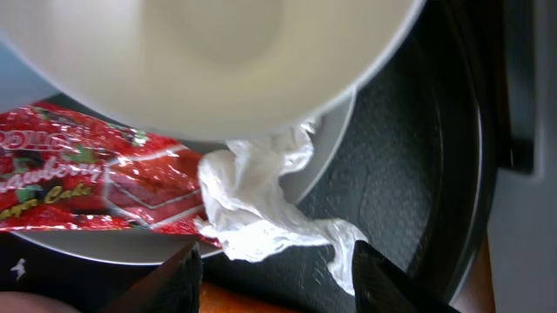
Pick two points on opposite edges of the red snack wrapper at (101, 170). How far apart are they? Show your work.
Physical size ≈ 4.9 cm
Opposite edges: (100, 229), (102, 120)
Apparent size = √((102 − 100)² + (229 − 120)²) = 109 px
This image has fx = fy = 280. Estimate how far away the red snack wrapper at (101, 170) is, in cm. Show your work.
Distance = focal length × physical size / apparent size = 280 × 4.9 / 109 = 12.6 cm
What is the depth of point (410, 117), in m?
0.149
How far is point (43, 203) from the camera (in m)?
0.121
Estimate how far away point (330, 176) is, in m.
0.155
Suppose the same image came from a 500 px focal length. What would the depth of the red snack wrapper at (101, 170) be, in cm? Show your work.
Distance = focal length × physical size / apparent size = 500 × 4.9 / 109 = 22.5 cm
